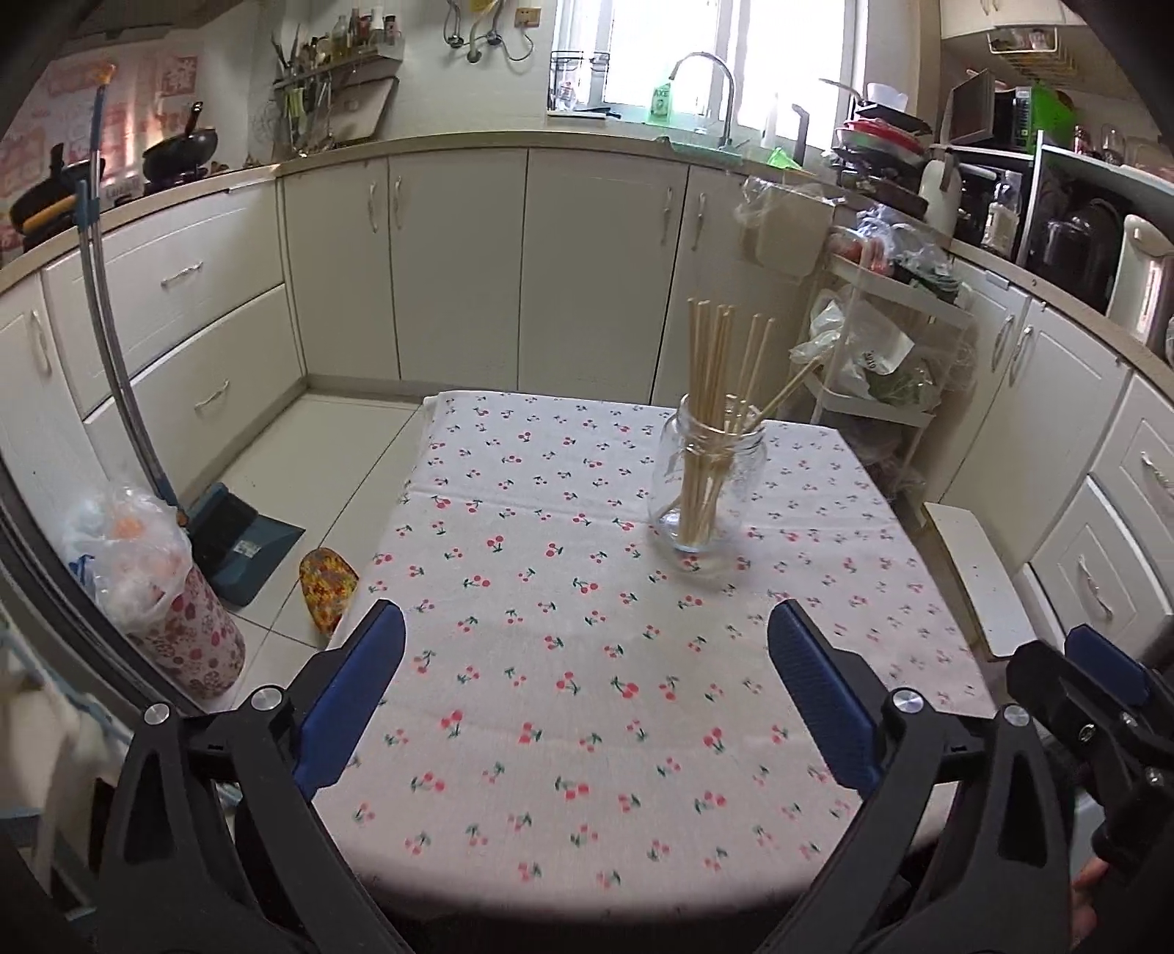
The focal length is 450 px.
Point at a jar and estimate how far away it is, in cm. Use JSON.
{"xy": [706, 475], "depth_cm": 32.7}
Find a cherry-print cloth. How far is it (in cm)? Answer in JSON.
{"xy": [585, 737], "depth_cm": 23.8}
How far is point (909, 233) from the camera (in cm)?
68.9
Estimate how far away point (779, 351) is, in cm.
105.6
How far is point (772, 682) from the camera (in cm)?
27.4
